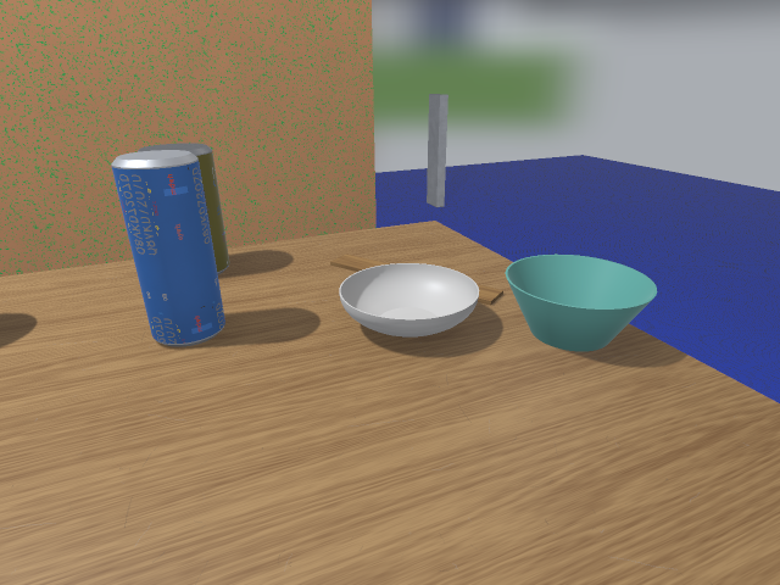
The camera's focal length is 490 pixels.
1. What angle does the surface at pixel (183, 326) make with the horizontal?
Around 90 deg.
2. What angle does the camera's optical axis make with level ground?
Around 24 deg.
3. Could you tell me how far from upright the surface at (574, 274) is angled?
Around 27 deg.
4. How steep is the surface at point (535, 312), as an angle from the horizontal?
Around 62 deg.
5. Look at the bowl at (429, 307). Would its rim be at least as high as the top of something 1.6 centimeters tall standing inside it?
Yes.
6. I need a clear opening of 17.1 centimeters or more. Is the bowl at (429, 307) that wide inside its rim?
No.
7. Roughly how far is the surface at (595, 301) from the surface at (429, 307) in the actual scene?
Around 13.2 centimeters.
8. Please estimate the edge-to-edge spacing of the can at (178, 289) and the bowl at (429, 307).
Around 9.0 centimeters.
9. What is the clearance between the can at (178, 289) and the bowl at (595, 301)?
Around 21.4 centimeters.
